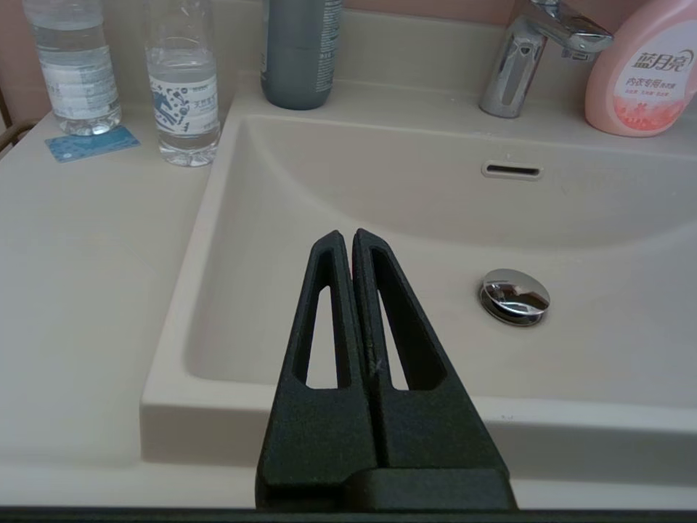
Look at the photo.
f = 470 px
<question>how wide would u say the drain plug is
Tell me briefly.</question>
<answer>63 mm</answer>
<question>Now find how far the pink soap bottle @ x=652, y=67 is from the blue card @ x=71, y=147. Tell me briefly.</question>
<answer>roughly 586 mm</answer>
